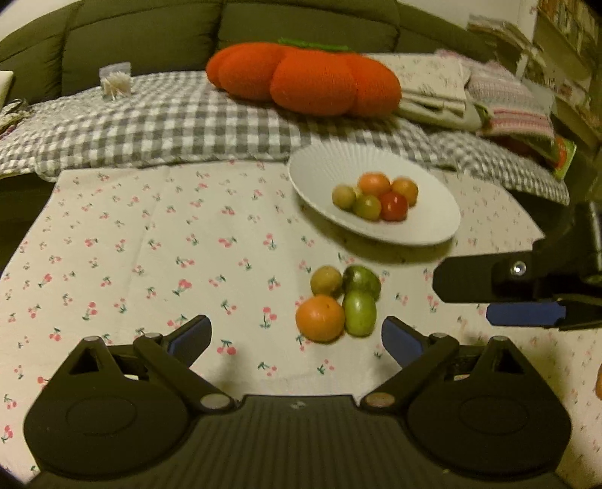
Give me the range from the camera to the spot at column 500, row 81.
About 0.525 meters
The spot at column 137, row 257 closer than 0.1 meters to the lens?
No
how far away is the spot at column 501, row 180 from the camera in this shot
About 0.482 meters
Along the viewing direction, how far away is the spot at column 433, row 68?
About 0.554 meters
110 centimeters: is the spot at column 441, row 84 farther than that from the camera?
No
